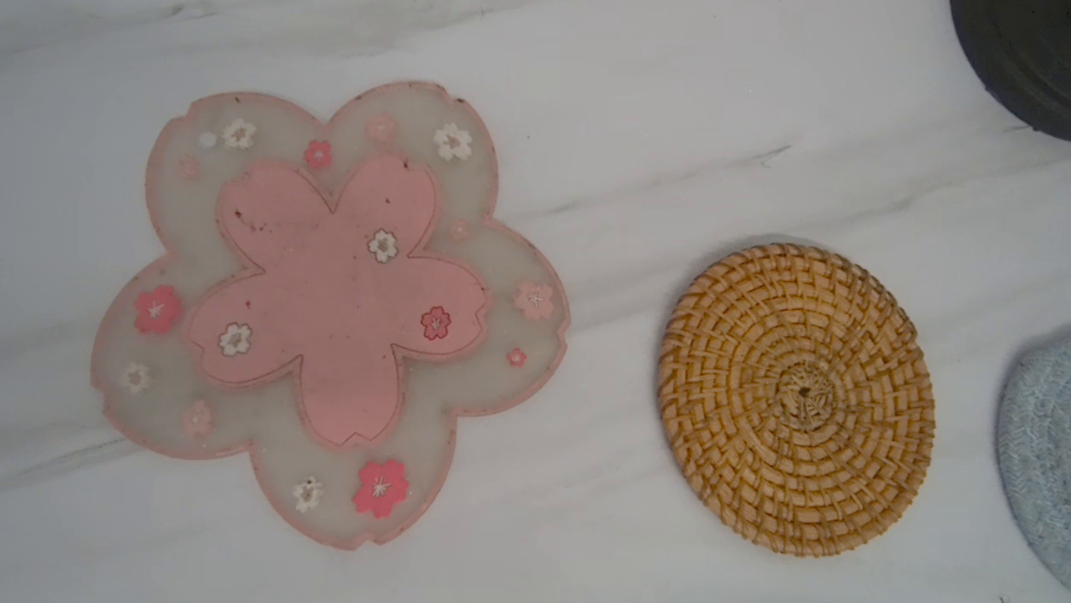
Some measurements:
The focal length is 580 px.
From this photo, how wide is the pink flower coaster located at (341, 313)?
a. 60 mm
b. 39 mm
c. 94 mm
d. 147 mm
d
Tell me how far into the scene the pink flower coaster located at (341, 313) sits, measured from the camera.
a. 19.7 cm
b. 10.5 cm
a
